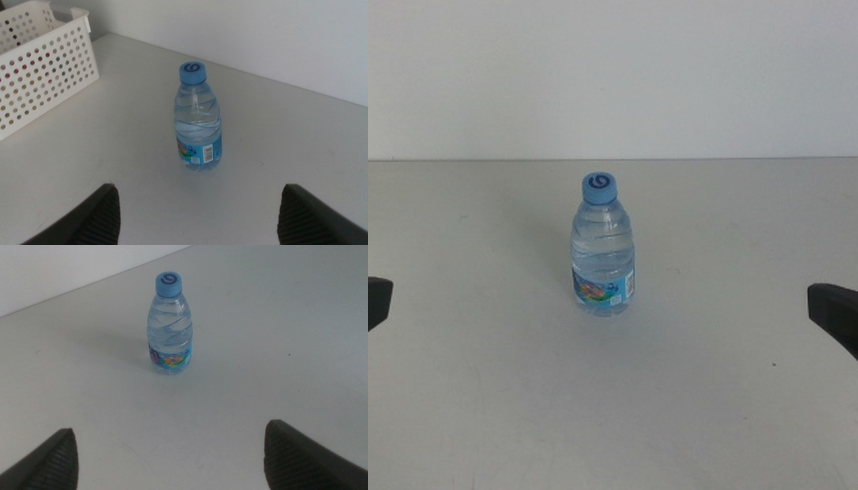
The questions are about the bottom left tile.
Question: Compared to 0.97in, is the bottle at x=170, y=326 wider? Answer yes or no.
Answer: Yes.

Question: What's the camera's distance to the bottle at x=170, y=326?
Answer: ~15.9in.

